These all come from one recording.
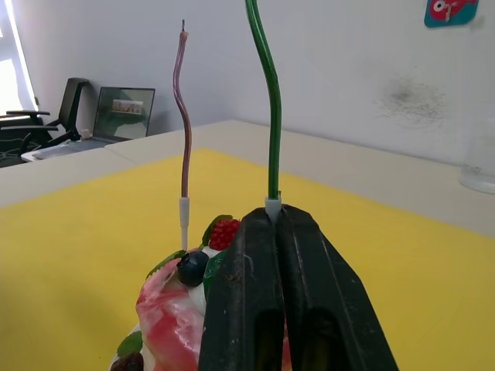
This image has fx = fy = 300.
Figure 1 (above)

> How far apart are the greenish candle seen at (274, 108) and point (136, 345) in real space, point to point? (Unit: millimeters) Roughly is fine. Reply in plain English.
Just about 137 millimeters.
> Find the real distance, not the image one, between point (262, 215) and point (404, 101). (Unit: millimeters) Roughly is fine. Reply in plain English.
Looks like 587 millimeters.
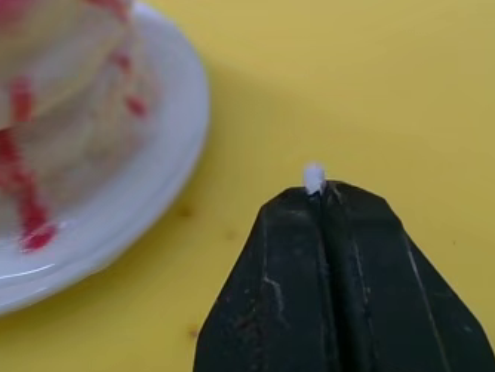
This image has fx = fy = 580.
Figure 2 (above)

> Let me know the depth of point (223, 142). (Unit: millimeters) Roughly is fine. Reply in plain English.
Roughly 167 millimeters from the viewpoint.
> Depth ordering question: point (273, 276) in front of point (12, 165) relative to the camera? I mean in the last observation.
yes
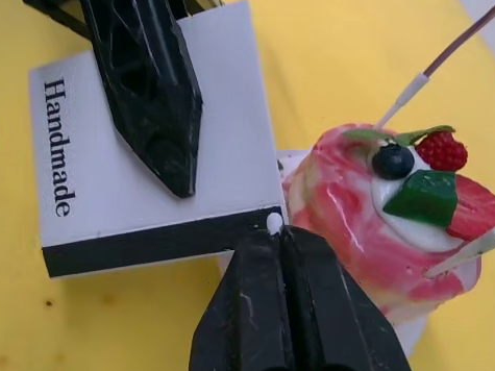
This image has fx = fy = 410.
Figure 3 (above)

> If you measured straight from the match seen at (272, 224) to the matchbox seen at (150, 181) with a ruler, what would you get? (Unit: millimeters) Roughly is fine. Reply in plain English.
My estimate is 45 millimeters.
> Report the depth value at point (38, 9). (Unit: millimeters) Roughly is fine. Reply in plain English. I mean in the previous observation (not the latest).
Maybe 104 millimeters.
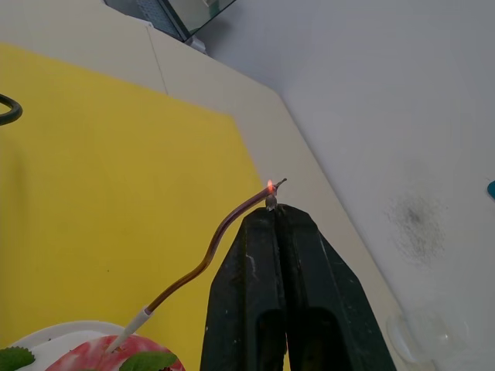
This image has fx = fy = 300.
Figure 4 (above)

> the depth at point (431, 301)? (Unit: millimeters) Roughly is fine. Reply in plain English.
Roughly 515 millimeters.
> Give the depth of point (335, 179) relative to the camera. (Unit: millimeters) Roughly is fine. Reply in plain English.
Estimated at 671 millimeters.
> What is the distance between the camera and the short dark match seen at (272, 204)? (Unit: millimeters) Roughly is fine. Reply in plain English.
Approximately 91 millimeters.
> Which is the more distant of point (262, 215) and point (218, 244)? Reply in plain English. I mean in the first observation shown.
Point (218, 244) is farther.
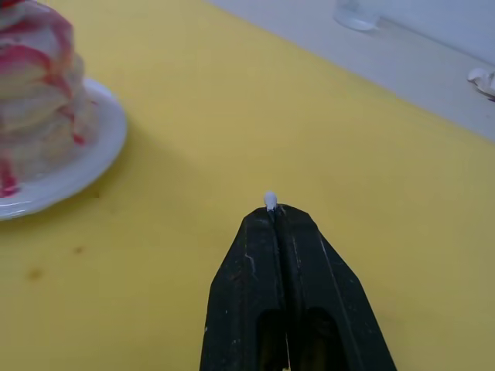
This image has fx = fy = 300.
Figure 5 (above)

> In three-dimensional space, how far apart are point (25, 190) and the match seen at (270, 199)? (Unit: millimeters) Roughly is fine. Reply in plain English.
105 millimeters or so.
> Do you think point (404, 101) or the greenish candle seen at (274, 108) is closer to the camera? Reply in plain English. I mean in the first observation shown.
The greenish candle seen at (274, 108) is closer.
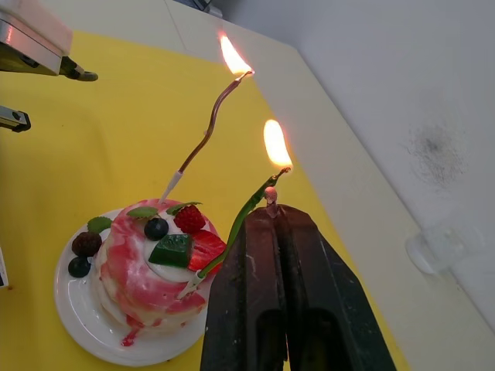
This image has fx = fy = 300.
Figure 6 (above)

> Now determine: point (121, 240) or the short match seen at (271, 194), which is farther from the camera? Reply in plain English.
Point (121, 240) is more distant.
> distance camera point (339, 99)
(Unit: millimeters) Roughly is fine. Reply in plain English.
Maybe 728 millimeters.
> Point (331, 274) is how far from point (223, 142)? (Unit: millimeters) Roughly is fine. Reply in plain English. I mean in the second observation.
It comes to 98 millimeters.
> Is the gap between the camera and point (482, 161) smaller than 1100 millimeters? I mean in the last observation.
yes
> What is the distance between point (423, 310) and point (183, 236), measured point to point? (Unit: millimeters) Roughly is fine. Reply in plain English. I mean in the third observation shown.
Close to 102 millimeters.
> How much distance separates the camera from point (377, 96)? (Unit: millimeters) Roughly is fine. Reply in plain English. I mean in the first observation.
Maybe 597 millimeters.
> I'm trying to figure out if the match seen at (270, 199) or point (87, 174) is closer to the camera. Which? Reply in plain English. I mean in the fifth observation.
the match seen at (270, 199)
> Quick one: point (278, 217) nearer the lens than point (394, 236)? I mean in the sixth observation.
yes
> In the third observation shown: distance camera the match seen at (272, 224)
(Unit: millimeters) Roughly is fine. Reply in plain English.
96 millimeters from the camera.
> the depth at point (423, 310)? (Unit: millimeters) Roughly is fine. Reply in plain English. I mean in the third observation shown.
159 millimeters or so.
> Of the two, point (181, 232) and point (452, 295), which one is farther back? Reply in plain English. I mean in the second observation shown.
Probably point (181, 232).
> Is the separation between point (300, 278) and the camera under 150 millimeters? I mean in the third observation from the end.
yes
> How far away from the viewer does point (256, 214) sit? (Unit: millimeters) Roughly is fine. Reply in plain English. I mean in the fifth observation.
Around 86 millimeters.
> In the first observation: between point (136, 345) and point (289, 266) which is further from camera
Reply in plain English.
Point (136, 345) is further.
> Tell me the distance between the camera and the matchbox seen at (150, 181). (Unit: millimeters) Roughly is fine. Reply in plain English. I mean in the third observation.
Maybe 123 millimeters.
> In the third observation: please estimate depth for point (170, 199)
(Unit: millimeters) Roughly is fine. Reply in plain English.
It's about 121 millimeters away.
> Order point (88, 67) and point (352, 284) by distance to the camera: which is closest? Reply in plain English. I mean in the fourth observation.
Point (352, 284), I think.
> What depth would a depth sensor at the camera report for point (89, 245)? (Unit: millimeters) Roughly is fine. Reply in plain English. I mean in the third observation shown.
Close to 124 millimeters.
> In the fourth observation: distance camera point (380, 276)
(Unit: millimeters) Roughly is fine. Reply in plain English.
I'd say 567 millimeters.
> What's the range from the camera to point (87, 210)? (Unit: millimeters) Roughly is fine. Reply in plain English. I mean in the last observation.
About 250 millimeters from the camera.
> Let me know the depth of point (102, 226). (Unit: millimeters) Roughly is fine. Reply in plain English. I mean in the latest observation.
Approximately 218 millimeters.
